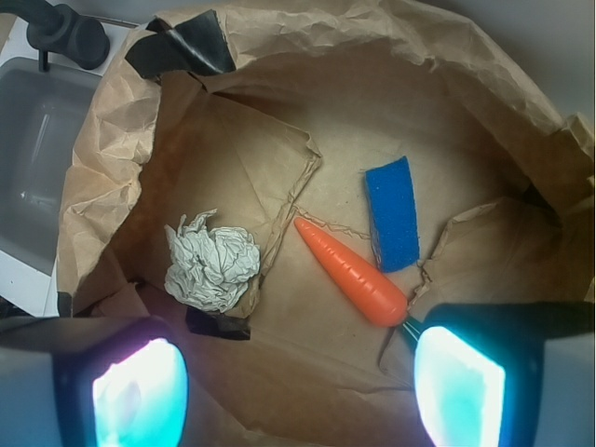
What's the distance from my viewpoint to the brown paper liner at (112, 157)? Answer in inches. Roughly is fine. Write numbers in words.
Five inches
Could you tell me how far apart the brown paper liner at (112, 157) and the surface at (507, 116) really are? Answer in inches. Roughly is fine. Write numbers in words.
Seven inches
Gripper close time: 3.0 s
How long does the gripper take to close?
3.0 s
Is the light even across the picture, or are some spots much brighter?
It's uneven, with bright cyan and white glows near the bottom edge and dimmer light elsewhere.
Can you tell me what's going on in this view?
The camera looks down onto creased brown paper, where an orange carrot, a blue rectangular piece and a crumpled ball of pale paper are lying. Two gripper fingers with glowing tips come in from the bottom corners, and part of a grey basin shows at the left.
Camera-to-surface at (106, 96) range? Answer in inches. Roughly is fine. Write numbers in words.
Four inches
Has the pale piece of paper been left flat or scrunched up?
It's scrunched up into a loose ball.
